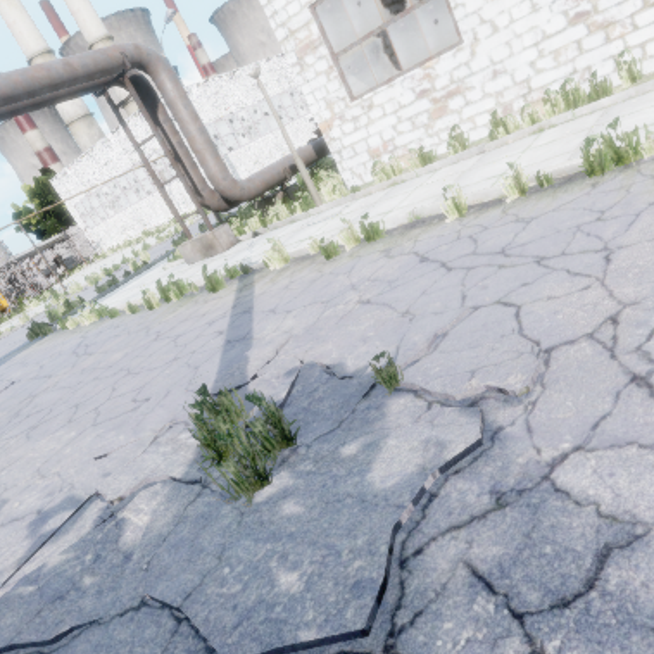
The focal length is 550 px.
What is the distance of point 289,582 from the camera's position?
249 centimetres

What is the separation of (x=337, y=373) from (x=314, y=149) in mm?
14346

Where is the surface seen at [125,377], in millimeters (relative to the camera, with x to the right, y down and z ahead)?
(-2766, 686, 7605)

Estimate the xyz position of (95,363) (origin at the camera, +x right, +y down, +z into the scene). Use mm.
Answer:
(-3911, 613, 9396)

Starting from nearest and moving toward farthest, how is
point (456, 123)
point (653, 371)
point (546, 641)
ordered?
point (546, 641)
point (653, 371)
point (456, 123)

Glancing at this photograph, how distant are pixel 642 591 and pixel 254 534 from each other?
6.18 feet

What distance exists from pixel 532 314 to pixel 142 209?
148 feet

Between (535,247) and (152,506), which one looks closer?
(152,506)

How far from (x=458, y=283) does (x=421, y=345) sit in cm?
110

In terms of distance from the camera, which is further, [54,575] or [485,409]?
[54,575]

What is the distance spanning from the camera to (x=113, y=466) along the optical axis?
482cm

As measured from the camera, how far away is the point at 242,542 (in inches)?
117

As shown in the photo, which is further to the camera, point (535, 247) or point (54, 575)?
point (535, 247)

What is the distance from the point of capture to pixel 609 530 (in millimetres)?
2055

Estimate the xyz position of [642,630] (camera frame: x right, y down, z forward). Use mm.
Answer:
(980, 941, 1699)

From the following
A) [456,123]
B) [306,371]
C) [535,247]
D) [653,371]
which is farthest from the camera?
[456,123]

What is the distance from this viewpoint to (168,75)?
13805mm

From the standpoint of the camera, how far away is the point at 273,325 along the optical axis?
6.47 m

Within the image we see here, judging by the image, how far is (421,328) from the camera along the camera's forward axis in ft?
14.3

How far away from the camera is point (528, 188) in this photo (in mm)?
6511

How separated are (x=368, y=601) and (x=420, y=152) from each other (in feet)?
32.8

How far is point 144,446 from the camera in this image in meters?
4.91

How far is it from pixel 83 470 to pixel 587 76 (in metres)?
10.0
